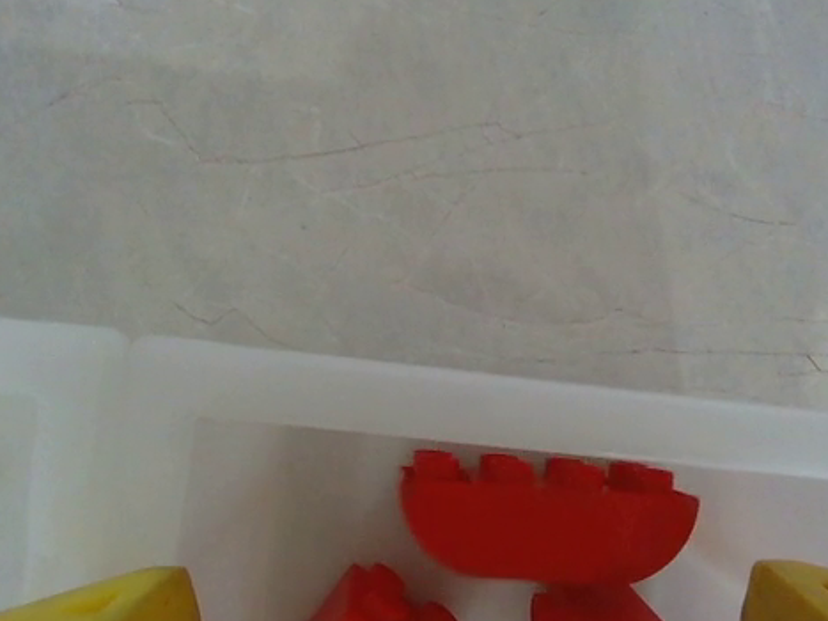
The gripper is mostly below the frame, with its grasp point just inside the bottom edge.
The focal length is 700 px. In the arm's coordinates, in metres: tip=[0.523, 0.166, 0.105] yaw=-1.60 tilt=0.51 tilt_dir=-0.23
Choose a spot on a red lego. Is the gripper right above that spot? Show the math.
Red lego: at (585, 526)
Spot straight below the gripper: (443, 529)
Gap right in the image ≈ 0.028 m
Gap up in the image ≈ 0.001 m
Image right, in the arm's axes = (cos(yaw), sin(yaw)) = (cos(-1.60), sin(-1.60)) = (-0.029, -1.000)
Image up, in the arm's axes = (-sin(yaw), cos(yaw)) = (1.000, -0.029)
Move = gap right × image right + gap up × image up = 0.028 × (-0.029, -1.000) + 0.001 × (1.000, -0.029) = (0.000, -0.028) m
New position = tip + move = (0.523, 0.166) + (0.000, -0.028) = (0.523, 0.138) m
Distance to move = √(0.000² + (-0.028)²) = 0.028 m
Lined up (within 0.02 m)? 0.028 ≥ 0.02, so no
